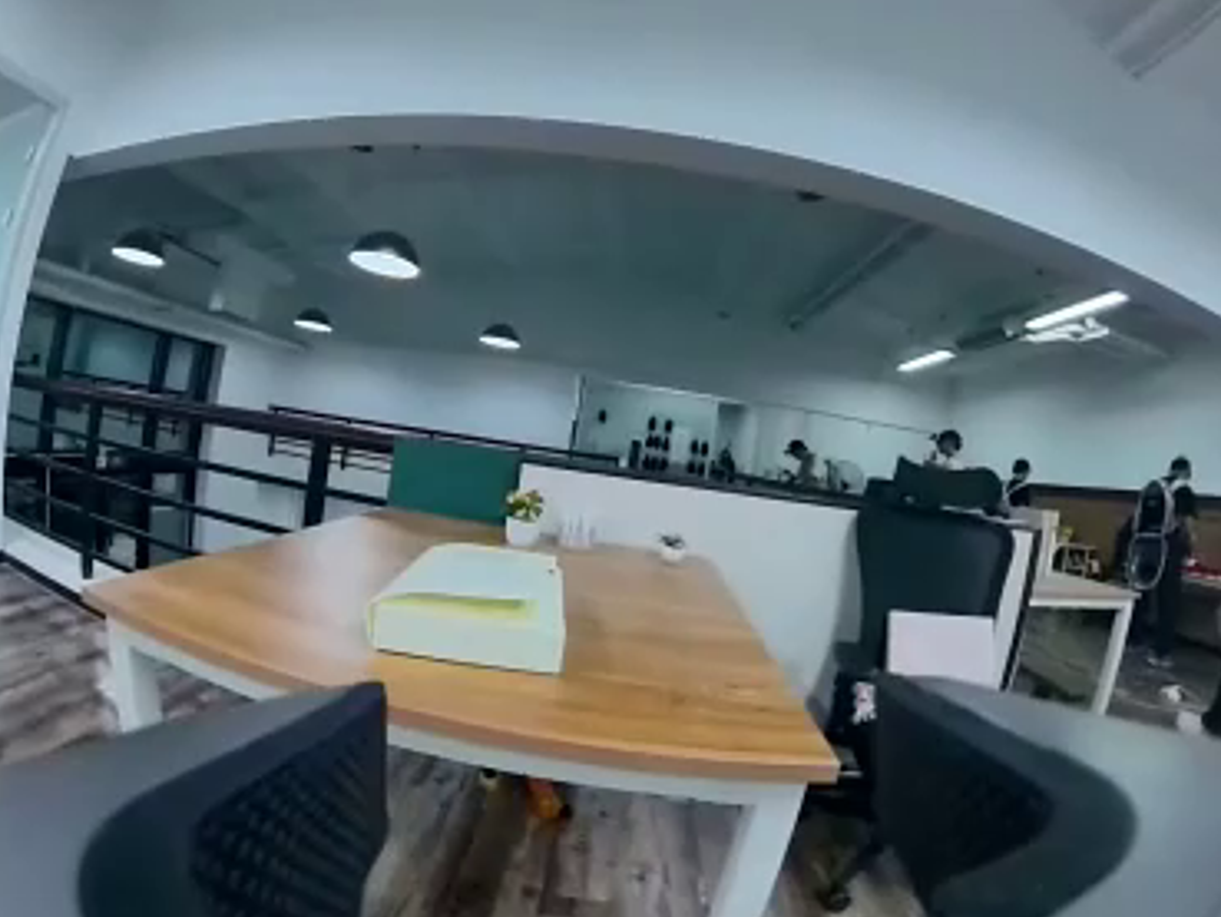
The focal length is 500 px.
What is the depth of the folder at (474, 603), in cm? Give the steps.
Physical size ≈ 23.4 cm
Edges: (381, 592), (565, 615)
Apparent size = sqrt((565 - 381)^2 + (615 - 592)^2) = 185 px
Distance = focal length * physical size / apparent size = 500 * 23.4 / 185 = 63.2 cm
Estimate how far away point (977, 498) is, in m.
1.342
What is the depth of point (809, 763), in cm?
45.7
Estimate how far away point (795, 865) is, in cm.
121.0
